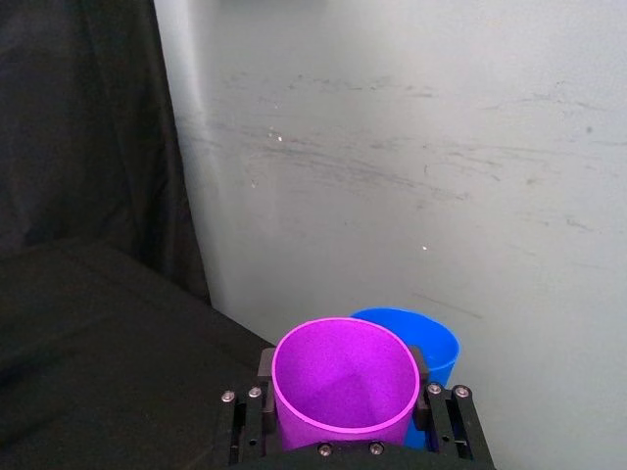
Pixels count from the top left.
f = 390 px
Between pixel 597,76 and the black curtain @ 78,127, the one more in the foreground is pixel 597,76.
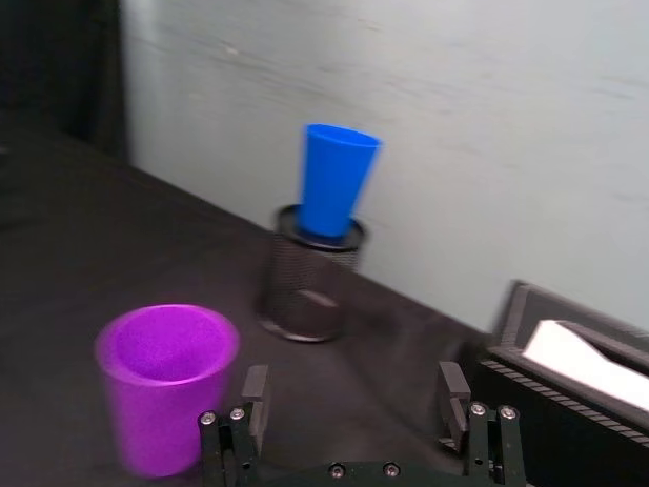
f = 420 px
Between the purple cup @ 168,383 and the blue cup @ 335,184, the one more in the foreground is the purple cup.
